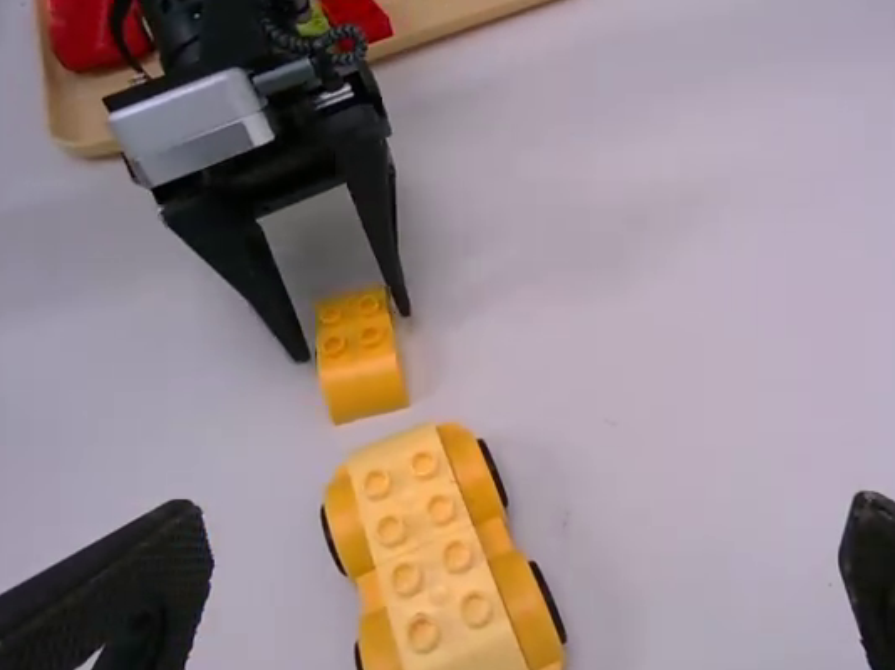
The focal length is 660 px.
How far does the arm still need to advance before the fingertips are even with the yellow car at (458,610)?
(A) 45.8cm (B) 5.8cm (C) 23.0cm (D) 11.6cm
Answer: (B)
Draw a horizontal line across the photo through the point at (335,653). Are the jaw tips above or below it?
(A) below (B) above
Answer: (B)
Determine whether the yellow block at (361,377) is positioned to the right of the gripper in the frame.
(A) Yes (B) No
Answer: (B)
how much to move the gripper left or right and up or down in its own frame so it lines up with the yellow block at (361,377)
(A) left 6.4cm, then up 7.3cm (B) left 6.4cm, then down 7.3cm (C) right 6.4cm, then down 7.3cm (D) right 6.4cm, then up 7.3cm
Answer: (B)
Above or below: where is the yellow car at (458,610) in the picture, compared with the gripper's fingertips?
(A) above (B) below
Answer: (B)
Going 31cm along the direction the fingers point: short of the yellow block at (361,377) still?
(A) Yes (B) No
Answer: (B)
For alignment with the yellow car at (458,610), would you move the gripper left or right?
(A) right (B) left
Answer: (B)
